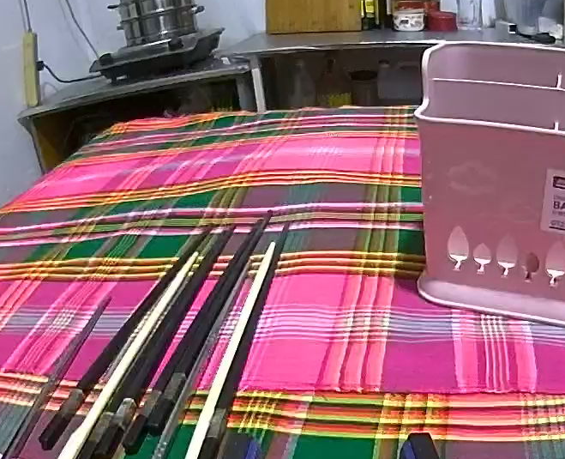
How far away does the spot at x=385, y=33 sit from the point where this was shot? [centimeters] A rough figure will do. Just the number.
149
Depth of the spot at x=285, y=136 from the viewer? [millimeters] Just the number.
624
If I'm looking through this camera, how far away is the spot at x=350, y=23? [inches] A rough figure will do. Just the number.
63
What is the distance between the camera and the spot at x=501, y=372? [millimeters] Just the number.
232
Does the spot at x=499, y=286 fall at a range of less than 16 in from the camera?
Yes
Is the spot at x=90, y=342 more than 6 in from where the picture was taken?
Yes
